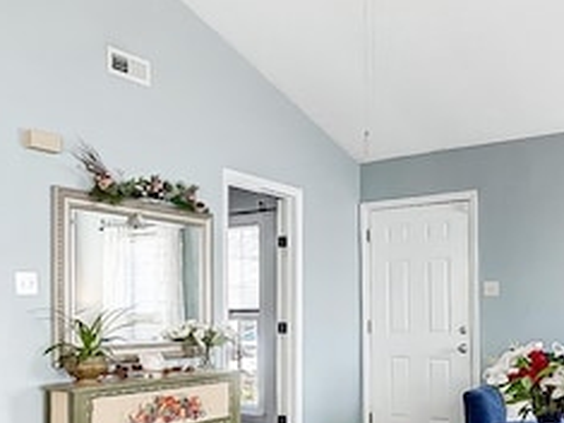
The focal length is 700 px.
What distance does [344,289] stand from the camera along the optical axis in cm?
558

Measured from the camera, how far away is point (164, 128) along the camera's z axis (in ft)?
13.8

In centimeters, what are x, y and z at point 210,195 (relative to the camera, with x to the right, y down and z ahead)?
(-43, -7, 446)

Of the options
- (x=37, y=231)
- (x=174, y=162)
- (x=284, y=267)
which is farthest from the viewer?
(x=284, y=267)

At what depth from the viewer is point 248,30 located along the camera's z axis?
460cm

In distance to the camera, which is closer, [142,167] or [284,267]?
[142,167]

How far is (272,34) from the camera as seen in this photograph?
4593mm

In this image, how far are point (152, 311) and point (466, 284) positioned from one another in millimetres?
2491

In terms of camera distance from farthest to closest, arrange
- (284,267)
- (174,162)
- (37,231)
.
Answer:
(284,267) → (174,162) → (37,231)

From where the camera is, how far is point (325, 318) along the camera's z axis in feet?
17.5

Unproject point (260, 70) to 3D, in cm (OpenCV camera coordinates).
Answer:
(-13, -92, 497)

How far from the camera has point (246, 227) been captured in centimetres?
665

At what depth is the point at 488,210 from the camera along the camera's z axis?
205 inches

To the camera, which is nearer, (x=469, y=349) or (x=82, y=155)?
(x=82, y=155)

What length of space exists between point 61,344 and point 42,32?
151 cm

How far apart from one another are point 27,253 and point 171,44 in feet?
5.21

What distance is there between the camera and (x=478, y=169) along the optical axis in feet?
17.4

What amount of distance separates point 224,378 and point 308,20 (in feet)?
7.15

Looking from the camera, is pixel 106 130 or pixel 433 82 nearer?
pixel 106 130

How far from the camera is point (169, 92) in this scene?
14.0ft

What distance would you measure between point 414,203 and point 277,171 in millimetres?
1258

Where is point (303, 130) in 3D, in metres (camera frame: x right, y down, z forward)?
(0.18, -0.57, 5.33)

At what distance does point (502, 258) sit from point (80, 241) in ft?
9.95
